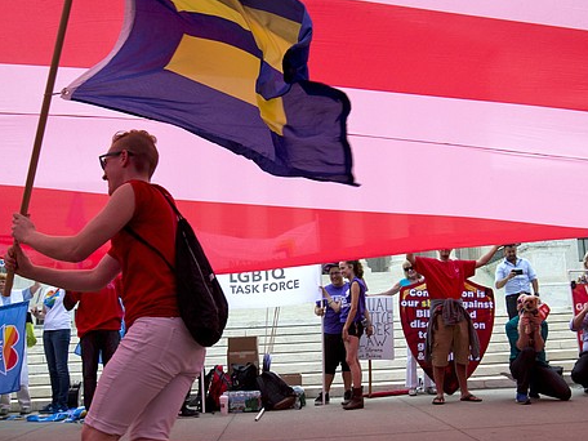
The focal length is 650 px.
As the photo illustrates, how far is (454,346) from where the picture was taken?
746 centimetres

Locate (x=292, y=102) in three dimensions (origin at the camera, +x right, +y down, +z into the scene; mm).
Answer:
(-6, -520, 2935)

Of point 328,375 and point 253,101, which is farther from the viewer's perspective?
point 328,375

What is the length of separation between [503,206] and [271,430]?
287 cm

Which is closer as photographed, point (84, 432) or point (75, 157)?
point (84, 432)

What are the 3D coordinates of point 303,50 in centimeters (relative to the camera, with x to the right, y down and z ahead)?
(4, -67, 264)

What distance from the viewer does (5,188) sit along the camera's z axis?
15.9 ft

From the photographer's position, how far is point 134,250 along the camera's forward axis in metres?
2.29

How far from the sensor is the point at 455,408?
22.5 feet

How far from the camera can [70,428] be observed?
696 centimetres

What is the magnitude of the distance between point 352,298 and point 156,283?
5.59 metres

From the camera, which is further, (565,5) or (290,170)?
(565,5)

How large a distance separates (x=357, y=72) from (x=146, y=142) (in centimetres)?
205

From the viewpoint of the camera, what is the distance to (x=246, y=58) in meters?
2.95

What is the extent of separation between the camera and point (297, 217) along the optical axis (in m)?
5.38

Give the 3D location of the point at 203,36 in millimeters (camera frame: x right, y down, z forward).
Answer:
(-392, -796, 2920)

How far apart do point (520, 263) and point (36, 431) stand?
21.2ft

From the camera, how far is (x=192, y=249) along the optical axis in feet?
7.65

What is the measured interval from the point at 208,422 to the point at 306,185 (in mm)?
3307

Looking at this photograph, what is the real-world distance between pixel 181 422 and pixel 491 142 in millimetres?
4507

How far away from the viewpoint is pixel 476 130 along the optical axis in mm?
4578

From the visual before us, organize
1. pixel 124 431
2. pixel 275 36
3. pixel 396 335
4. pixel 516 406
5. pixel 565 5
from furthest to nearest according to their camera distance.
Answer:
pixel 396 335, pixel 516 406, pixel 565 5, pixel 275 36, pixel 124 431

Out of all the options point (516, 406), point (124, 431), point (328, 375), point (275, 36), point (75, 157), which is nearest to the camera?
point (124, 431)
